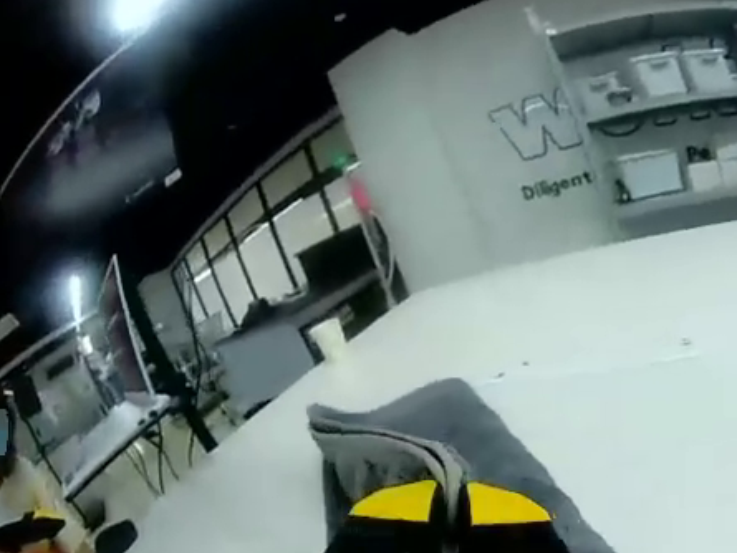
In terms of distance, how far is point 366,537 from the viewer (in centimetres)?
6.9

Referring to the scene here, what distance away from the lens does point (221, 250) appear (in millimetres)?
5270

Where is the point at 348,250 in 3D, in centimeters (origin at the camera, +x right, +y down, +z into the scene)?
(-19.4, -24.7, 337.3)

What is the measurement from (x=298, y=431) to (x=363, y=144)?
2.652 m

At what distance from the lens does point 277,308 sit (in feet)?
8.320

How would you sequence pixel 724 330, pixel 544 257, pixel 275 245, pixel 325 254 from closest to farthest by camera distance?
pixel 724 330 → pixel 544 257 → pixel 325 254 → pixel 275 245

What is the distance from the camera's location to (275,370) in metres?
2.395

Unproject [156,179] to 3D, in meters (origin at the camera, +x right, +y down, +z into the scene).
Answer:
(-0.344, -0.162, 0.471)

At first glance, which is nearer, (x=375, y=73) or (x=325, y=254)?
(x=375, y=73)

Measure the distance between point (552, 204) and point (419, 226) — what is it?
103.8 cm

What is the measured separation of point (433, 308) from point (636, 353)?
1.995 feet

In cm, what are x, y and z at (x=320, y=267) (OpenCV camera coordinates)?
(-51.1, -10.2, 370.3)

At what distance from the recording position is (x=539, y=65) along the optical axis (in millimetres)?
2015

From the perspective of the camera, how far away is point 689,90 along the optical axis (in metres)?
1.080

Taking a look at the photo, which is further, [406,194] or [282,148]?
[282,148]

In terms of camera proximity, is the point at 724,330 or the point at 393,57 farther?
the point at 393,57

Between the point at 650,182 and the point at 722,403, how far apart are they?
6.742ft

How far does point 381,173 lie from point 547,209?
1323 millimetres

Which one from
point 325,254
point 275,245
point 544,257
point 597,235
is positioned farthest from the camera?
point 275,245

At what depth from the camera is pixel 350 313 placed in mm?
2569

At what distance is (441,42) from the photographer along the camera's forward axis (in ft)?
7.642

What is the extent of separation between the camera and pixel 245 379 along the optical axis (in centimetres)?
263.1

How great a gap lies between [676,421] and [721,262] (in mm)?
448
